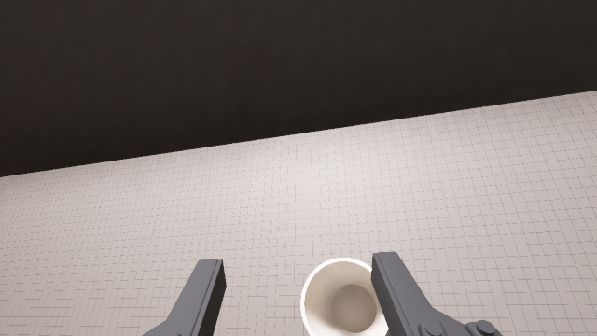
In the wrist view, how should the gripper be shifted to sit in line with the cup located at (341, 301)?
The offset is 4.8 centimetres right and 15.0 centimetres down.
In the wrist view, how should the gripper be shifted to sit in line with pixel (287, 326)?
The offset is 0.8 centimetres left and 18.0 centimetres down.
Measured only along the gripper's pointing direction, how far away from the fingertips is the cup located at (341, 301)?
I'd say 13.4 centimetres.
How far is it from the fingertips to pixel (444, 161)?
28.3 centimetres away.
